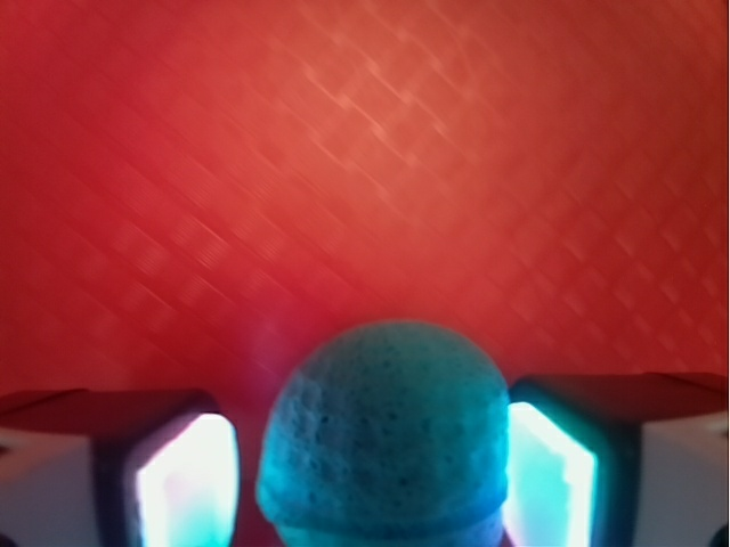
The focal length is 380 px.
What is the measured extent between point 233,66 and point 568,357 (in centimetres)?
10.0

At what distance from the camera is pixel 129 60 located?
74 mm

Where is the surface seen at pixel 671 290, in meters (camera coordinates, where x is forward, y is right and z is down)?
(0.088, 0.082, 0.003)

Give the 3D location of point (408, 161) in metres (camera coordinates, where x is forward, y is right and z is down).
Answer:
(0.081, 0.013, -0.025)

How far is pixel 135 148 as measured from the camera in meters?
0.08

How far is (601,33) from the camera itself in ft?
0.26

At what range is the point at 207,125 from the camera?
0.253 ft

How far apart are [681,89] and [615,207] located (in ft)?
0.12

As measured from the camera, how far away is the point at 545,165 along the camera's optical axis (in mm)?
83

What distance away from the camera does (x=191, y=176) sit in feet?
0.26

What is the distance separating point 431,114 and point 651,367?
3.30 inches

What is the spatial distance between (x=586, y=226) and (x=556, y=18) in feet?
0.16

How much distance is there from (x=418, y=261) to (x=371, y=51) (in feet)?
0.15

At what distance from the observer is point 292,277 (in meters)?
0.08

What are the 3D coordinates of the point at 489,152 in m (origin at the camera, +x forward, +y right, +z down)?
(0.082, 0.031, -0.028)

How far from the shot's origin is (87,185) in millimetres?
77

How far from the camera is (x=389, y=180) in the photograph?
0.266 feet

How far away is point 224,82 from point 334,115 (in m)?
0.02
